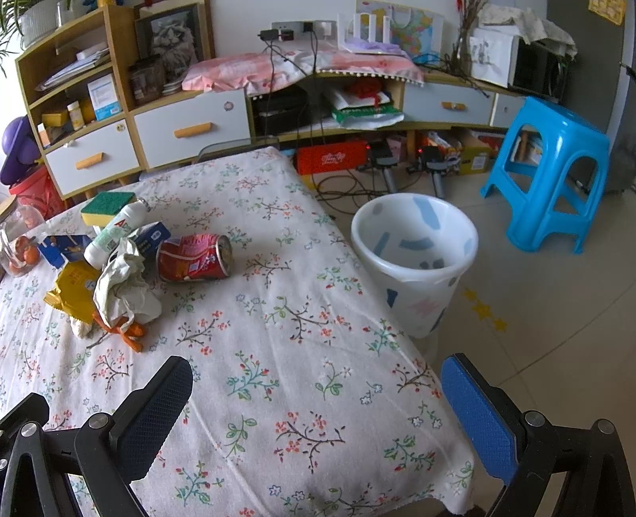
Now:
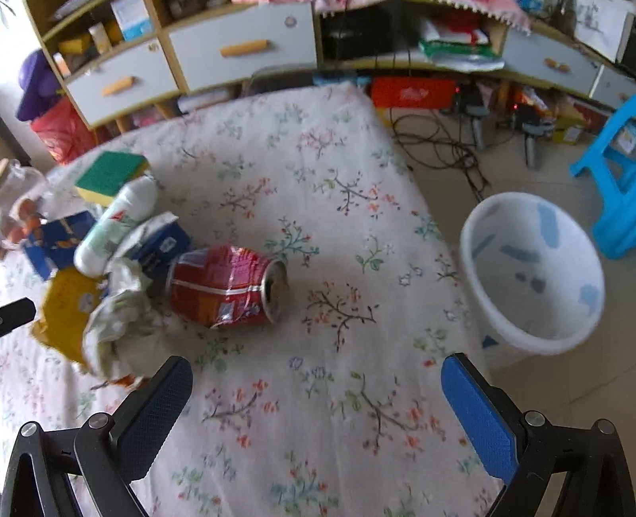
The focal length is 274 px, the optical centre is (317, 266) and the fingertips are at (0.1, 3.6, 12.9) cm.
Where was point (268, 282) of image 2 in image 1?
[220, 246]
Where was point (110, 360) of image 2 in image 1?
[113, 299]
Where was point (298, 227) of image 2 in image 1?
[238, 229]
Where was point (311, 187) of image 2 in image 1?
[245, 209]
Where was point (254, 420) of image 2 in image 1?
[213, 335]
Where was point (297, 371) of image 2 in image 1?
[241, 302]
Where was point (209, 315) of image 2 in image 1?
[183, 272]
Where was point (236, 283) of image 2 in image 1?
[199, 251]
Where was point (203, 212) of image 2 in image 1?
[174, 230]
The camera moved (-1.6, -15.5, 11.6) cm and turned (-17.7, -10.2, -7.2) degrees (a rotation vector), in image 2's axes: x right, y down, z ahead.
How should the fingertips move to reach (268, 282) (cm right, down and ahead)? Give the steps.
In image 1: (220, 246)
Lens distortion: small
Without the rotation = (220, 246) rotated by (17.7, 10.2, 7.2) degrees = (276, 149)
Parallax in y = 149 - 282 = -133 px
Pixels from centre = 149 - 266 = -117 px
Depth = (focal length * move down - pixels from centre * move ahead) / parallax = (274 * (-15.5) - (-117) * 11.6) / (-133) = (-4247 - (-1357.2)) / (-133) = -2889.8 / (-133) = 21.7 cm
Right of the camera = (x - centre x) * depth / focal length = (268 - 317) * 21.7 / 274 = -3.9 cm
Down from the camera = (y - centre y) * depth / focal length = (282 - 266) * 21.7 / 274 = 1.3 cm
Offset = (right, down, depth) - fingertips = (-3.9, 1.3, 21.7) - (0.1, 3.6, 12.9) = (-4.0, -2.3, 8.8) cm
Is that point where the fingertips would close? no
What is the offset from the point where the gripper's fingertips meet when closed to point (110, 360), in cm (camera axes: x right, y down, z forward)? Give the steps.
In image 1: (113, 299)
Lens distortion: too large to triangulate
Depth by eye: about 16.0 cm
Right of the camera: about -16.2 cm
Down from the camera: about 7.4 cm
Offset = (right, down, depth) - fingertips = (-16.2, 7.4, 16.0) - (0.1, 3.6, 12.9) = (-16.3, 3.8, 3.1) cm
Is that point where the fingertips would close? no
